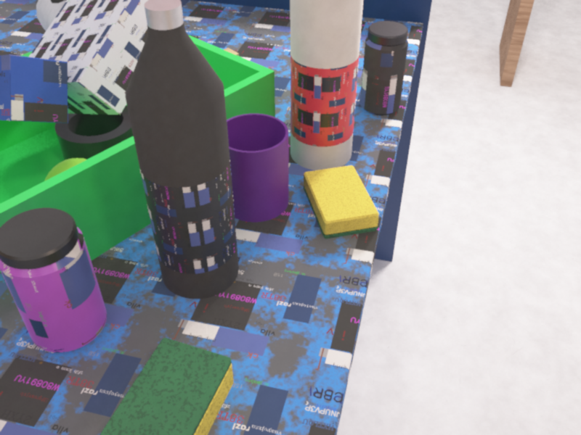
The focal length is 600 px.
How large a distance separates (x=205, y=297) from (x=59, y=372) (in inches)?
6.47

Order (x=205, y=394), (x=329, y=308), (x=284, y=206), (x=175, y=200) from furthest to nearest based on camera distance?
(x=284, y=206) > (x=329, y=308) > (x=175, y=200) > (x=205, y=394)

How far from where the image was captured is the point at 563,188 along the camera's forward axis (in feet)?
6.27

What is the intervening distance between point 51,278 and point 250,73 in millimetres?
413

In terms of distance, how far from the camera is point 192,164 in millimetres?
547

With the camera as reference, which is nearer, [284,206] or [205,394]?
[205,394]

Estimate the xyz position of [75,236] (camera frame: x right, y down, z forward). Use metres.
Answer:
(-0.196, 0.018, 0.550)

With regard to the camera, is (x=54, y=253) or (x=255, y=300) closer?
(x=54, y=253)

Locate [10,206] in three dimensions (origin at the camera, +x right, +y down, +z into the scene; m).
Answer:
(-0.276, -0.010, 0.595)

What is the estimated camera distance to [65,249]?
0.54 metres

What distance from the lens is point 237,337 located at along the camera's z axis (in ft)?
2.04

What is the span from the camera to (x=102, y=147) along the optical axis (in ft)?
2.67

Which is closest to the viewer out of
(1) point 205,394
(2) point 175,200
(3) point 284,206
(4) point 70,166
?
(1) point 205,394

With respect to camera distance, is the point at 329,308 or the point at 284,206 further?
the point at 284,206

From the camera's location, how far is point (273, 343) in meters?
0.62

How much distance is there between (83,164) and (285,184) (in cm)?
24.1

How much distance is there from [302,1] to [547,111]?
184.5 centimetres

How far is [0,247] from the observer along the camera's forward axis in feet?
1.74

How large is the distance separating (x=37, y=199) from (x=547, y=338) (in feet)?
4.15

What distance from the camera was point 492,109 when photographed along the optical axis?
227.9 centimetres

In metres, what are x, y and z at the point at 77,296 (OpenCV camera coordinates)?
(-0.201, 0.075, 0.569)

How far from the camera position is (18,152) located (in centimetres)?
87.2

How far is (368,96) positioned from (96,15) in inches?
16.12
